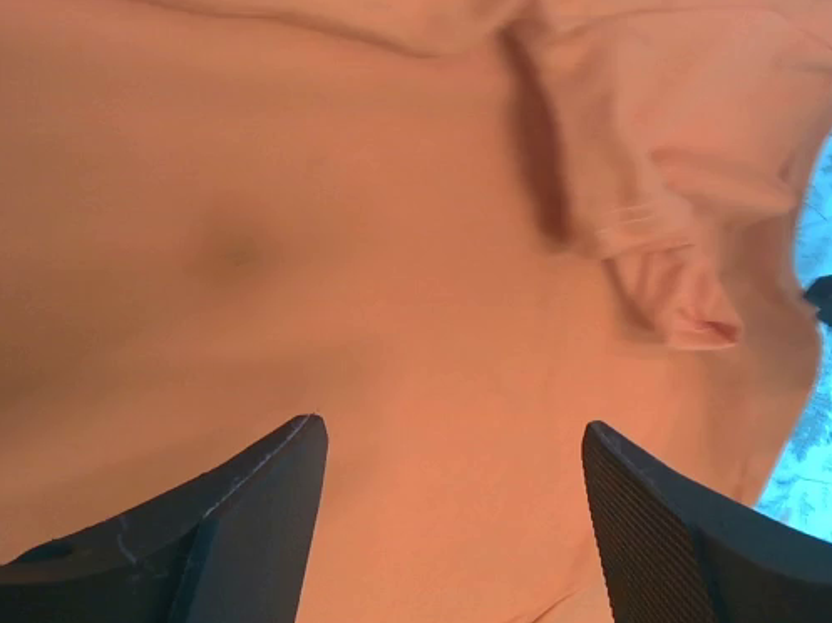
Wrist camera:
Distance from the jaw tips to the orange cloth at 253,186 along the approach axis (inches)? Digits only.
2.6
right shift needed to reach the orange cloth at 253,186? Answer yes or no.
no
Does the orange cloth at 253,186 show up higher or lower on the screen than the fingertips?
higher
